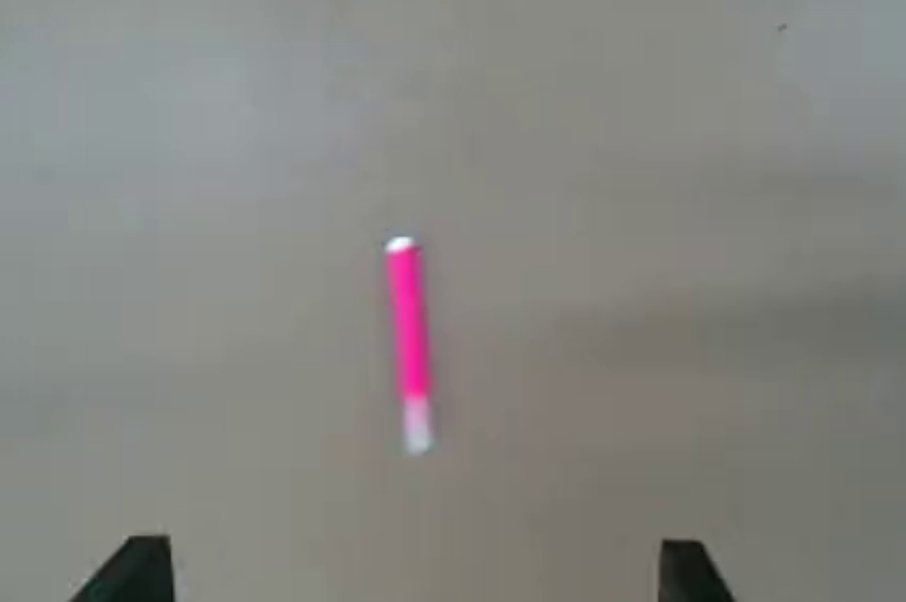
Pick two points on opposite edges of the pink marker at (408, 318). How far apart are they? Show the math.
Real size ≈ 13.7 cm
Edges: (401, 237), (421, 454)
Apparent size = √((421 - 401)² + (454 - 237)²) = 218 px
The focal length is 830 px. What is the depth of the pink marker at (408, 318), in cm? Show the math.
Depth = focal length · real size / apparent size = 830 · 13.7 / 218 = 52.2 cm
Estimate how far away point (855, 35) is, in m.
0.47
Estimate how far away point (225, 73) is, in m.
0.49
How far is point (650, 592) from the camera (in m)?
0.54
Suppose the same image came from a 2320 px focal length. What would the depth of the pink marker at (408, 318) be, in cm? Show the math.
Depth = focal length · real size / apparent size = 2320 · 13.7 / 218 = 145.8 cm
